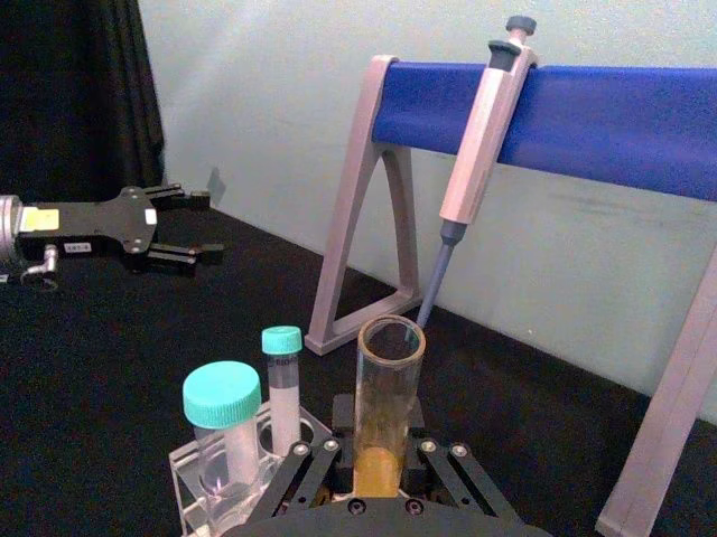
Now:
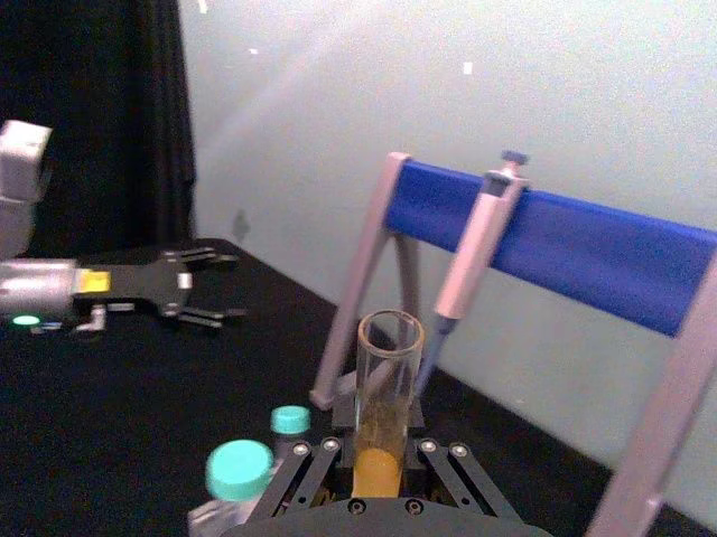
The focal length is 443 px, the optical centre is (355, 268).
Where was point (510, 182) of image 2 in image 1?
[518, 52]
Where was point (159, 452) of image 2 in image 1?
[137, 409]
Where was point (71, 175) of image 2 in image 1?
[24, 141]
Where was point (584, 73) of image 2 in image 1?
out of view
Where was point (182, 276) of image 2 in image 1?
[147, 212]
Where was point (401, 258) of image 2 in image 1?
[393, 182]
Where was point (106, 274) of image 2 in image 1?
[57, 211]
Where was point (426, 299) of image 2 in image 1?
[421, 233]
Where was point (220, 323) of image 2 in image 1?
[195, 259]
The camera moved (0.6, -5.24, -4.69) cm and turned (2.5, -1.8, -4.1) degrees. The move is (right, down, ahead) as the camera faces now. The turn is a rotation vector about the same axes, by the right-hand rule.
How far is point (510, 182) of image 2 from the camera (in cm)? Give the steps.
Match in image 1: (518, 52)
Lens distortion: small
With the camera's turn undone = (518, 52) rotated by (-2.5, 1.8, 4.1) degrees = (545, 85)
Shift in y = 85 - 182 = -97 px
Pixels from centre = 85 - 268 = -183 px
Depth = (focal length · move down - pixels from centre · move ahead) / shift = (443 · (-5.24) - (-183) · (-4.69)) / (-97) = (-2321.32 - 858.27) / (-97) = -3179.59 / (-97) = 32.8 cm
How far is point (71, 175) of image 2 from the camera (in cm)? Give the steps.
Match in image 1: (24, 141)
Lens distortion: small
With the camera's turn undone = (24, 141) rotated by (-2.5, 1.8, 4.1) degrees = (58, 142)
Shift in y = 142 - 175 = -33 px
Pixels from centre = 142 - 268 = -126 px
Depth = (focal length · move down - pixels from centre · move ahead) / shift = (443 · (-5.24) - (-126) · (-4.69)) / (-33) = (-2321.32 - 590.94) / (-33) = -2912.26 / (-33) = 88.3 cm
